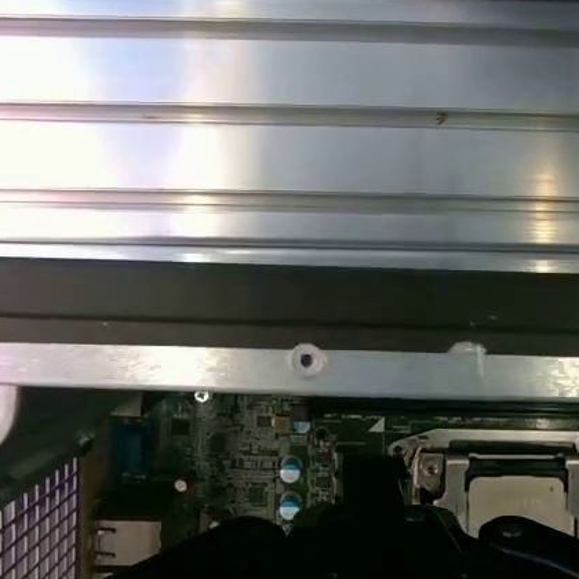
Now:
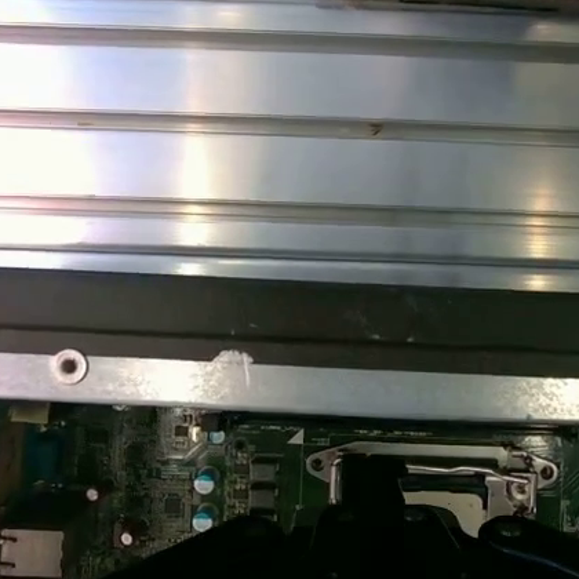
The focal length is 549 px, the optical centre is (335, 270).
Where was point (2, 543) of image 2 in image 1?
[101, 534]
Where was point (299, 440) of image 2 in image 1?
[380, 428]
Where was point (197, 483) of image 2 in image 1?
[283, 472]
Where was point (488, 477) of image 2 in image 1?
[568, 461]
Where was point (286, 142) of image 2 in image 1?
[354, 133]
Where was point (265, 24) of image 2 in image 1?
[332, 14]
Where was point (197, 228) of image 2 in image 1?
[268, 219]
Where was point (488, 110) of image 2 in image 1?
[555, 98]
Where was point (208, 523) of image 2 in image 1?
[294, 511]
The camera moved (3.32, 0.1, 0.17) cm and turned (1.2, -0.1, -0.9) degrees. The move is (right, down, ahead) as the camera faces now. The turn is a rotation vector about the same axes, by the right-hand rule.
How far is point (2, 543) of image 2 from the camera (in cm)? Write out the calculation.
Match in image 1: (101, 534)
Lens distortion: too large to triangulate
Depth by eye ≈ 19.5 cm
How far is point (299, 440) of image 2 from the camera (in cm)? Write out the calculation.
Match in image 1: (380, 428)
Lens distortion: small
With the camera's turn undone = (380, 428) rotated by (-1.2, 0.1, 0.9) degrees = (379, 441)
Shift in x = 379 − 299 = 80 px
Pixels from centre = 379 − 335 = 44 px
Depth = (focal length × move right − pixels from centre × move ahead) ÷ shift = (549 × 3.32 − 44 × 0.17) ÷ 80 = (1822.68 − 7.48) ÷ 80 = 1815.2 ÷ 80 = 22.7 cm
